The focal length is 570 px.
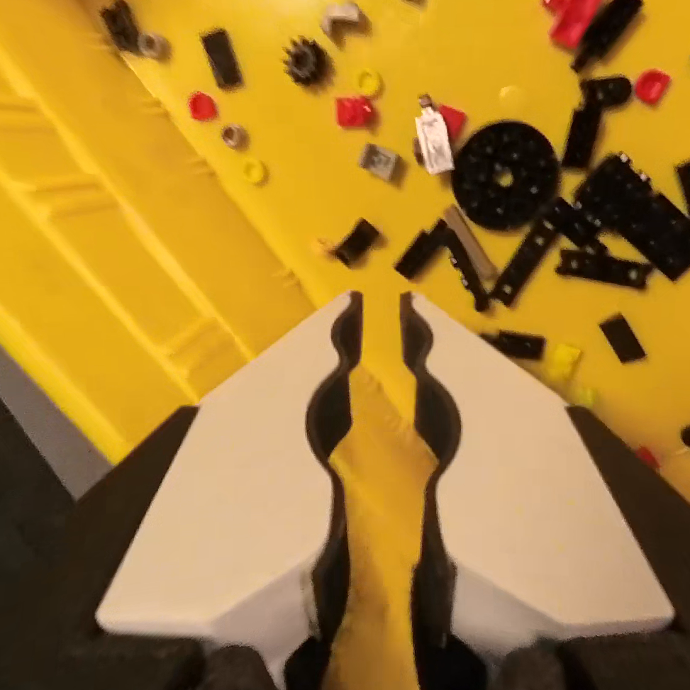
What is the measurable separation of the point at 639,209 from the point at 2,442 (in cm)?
141.6

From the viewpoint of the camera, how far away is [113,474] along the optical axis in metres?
0.09

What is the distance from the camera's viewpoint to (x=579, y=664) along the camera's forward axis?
0.191 feet

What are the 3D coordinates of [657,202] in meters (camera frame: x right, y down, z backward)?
(0.095, -0.043, -0.165)

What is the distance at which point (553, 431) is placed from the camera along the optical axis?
0.09m

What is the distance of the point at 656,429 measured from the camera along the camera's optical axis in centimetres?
19.2

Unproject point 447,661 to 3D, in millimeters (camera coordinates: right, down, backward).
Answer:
(32, 94, -165)

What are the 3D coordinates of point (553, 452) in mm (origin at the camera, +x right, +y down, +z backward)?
(32, 16, -84)

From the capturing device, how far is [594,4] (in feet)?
0.50

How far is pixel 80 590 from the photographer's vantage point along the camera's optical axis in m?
0.07

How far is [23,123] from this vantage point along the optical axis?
0.15 metres

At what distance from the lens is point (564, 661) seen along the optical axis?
0.06m

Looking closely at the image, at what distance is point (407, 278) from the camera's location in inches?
7.52
